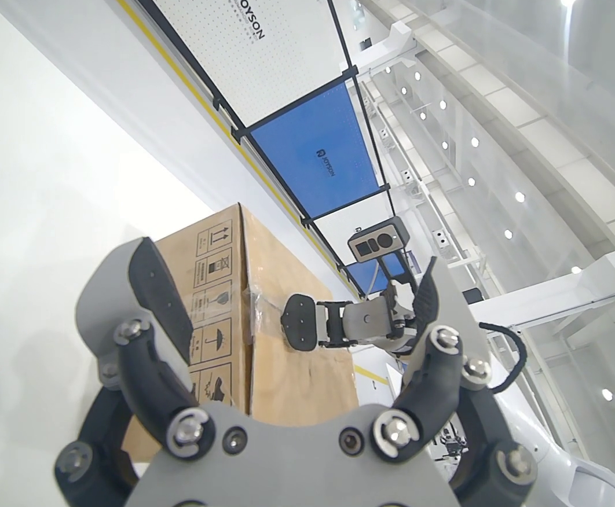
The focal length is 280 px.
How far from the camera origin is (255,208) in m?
2.333

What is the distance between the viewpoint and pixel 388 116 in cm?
667.2

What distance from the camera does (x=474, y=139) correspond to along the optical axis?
20.005 feet

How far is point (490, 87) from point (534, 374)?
239.17 inches

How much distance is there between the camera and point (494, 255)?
6443mm

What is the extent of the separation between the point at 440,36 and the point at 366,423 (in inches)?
303.80

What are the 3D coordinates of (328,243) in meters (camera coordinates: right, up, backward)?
(0.305, 0.146, -3.966)

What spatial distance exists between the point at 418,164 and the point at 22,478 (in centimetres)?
777.7

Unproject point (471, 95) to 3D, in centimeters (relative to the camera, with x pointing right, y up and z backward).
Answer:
(346.9, 336.1, -576.2)

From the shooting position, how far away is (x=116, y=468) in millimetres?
63

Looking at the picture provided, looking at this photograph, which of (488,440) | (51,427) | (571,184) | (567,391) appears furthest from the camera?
(567,391)

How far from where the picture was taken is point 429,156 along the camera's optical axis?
23.093ft

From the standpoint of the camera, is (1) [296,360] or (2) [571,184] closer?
(1) [296,360]

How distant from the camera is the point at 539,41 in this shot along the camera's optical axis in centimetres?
438.1

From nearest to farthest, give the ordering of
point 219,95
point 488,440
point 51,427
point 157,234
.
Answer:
point 488,440 → point 51,427 → point 157,234 → point 219,95

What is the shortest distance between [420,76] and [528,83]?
2294mm

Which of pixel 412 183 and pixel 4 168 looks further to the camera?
pixel 412 183

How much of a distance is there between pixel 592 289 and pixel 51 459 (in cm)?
678.3

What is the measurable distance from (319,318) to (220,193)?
1.744 meters

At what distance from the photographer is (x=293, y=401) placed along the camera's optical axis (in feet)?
0.882

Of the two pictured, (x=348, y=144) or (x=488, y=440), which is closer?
(x=488, y=440)

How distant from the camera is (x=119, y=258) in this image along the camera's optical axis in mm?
87

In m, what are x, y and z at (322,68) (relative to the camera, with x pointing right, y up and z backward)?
(0.116, 1.450, -2.092)
